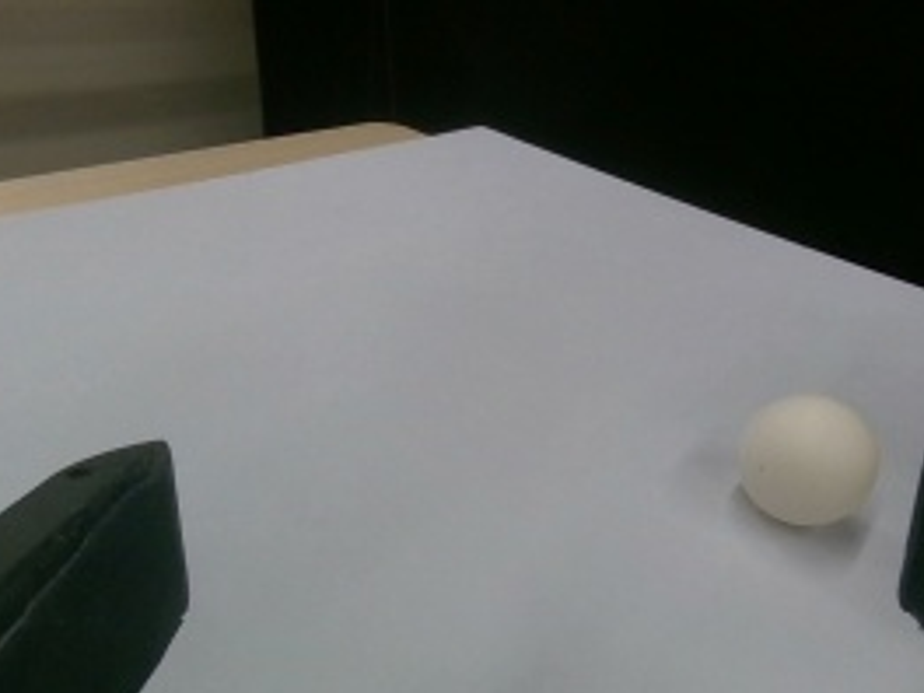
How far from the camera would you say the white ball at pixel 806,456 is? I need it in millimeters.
Maybe 216 mm.

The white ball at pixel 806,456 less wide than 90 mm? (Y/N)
Y

